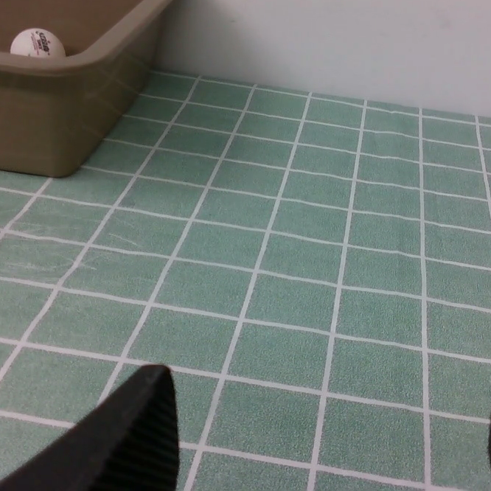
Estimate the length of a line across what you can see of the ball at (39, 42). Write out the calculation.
Real span ≈ 3.6 cm
Edge pixels: (12, 42), (61, 42)
Span in pixels = 61 − 12 = 49 px
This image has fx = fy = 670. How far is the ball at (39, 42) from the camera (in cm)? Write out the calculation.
Depth = focal length × real span / span in pixels = 670 × 3.6 / 49 = 49.2 cm
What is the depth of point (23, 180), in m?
0.419
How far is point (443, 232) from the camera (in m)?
0.426
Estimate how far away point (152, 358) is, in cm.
31.3
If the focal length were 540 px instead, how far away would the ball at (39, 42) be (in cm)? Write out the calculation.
Depth = focal length × real span / span in pixels = 540 × 3.6 / 49 = 39.7 cm
